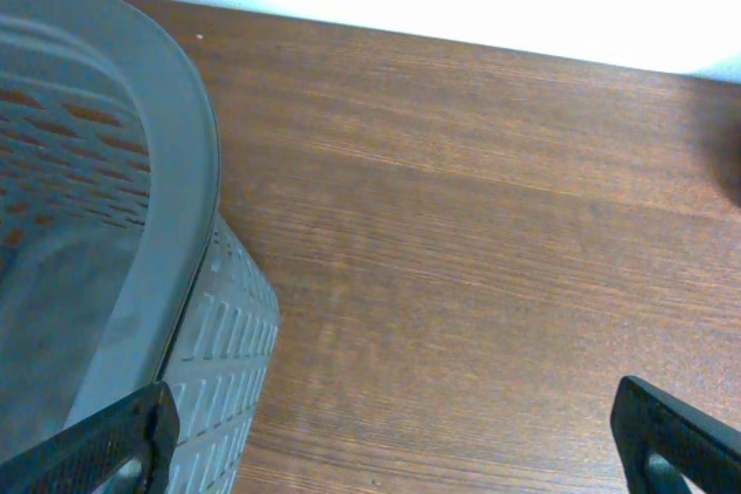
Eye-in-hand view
the grey perforated plastic basket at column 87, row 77 horizontal offset from tool tip: Left 13 centimeters
the grey perforated plastic basket along-axis distance ahead of gripper: 12 centimeters
EE-frame vertical error the grey perforated plastic basket: Up 6 centimeters
